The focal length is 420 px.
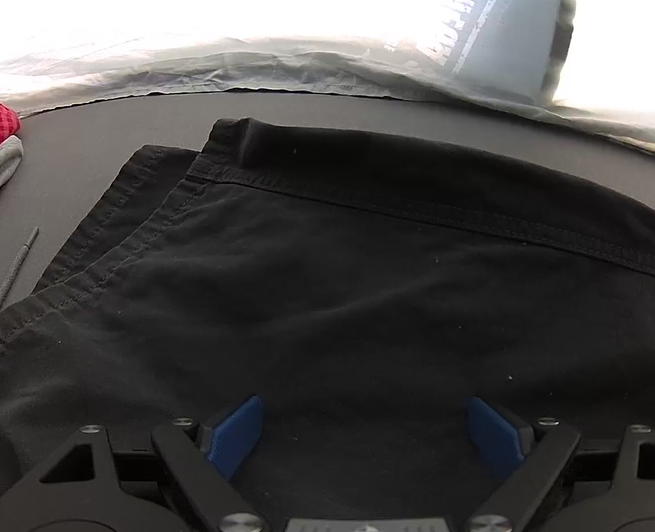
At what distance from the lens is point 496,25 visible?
0.278 meters

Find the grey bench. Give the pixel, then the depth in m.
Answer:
(82, 156), 0.333 m

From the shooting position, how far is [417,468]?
13.3 cm

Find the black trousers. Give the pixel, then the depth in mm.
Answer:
[366,287], 185 mm

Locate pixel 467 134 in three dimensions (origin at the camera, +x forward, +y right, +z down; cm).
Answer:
(29.9, 10.5, -10.3)

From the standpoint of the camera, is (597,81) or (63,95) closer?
(597,81)

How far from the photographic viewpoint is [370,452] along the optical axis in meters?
0.139

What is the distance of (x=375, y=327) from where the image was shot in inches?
6.66

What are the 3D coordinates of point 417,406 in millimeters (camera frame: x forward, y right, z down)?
(147, 33, 52)

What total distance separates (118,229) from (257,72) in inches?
8.72

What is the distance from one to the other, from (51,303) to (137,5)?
0.335 m

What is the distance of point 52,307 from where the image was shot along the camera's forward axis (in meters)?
0.194

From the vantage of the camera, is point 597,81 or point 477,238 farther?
point 597,81

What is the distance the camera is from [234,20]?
13.67 inches

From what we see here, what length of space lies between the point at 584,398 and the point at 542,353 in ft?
0.086

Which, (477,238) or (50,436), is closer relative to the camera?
(50,436)

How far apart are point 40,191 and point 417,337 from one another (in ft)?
1.113

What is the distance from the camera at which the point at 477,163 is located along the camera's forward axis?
0.196 meters

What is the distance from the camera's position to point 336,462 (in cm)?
13.8
